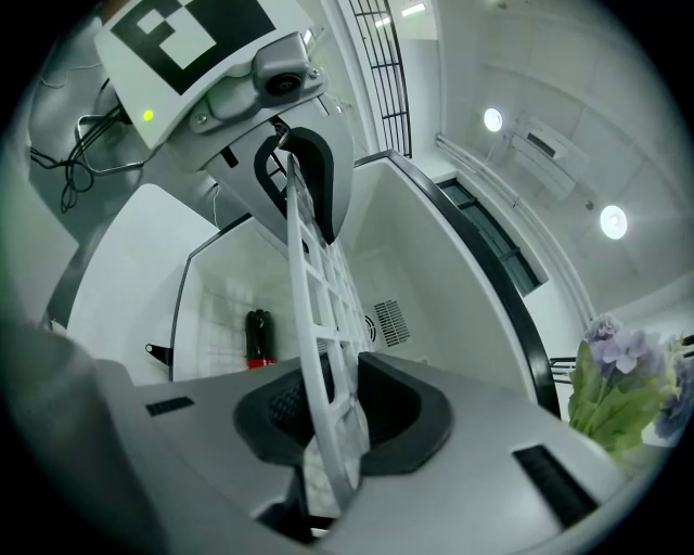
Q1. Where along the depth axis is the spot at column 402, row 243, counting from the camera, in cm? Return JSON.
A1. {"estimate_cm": 28.0}

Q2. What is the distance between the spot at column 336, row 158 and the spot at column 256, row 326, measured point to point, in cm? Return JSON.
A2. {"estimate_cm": 36.5}

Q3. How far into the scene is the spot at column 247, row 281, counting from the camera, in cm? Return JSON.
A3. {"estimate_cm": 35.4}

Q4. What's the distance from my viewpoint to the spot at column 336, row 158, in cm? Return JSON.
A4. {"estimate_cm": 10.2}

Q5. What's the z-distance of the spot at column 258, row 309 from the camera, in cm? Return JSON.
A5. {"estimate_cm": 35.5}

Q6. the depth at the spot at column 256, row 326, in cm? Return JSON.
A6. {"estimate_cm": 33.2}

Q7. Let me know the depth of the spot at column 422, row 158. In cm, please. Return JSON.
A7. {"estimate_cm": 415.6}

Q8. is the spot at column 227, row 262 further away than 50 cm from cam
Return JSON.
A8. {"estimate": false}

